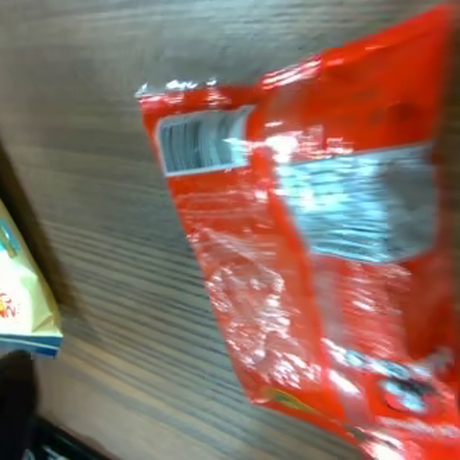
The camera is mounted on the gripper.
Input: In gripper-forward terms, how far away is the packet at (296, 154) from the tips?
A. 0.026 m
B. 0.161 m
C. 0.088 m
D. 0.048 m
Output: D.
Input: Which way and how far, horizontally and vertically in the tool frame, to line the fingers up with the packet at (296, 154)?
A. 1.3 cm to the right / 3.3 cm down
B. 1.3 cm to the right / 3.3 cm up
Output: B.
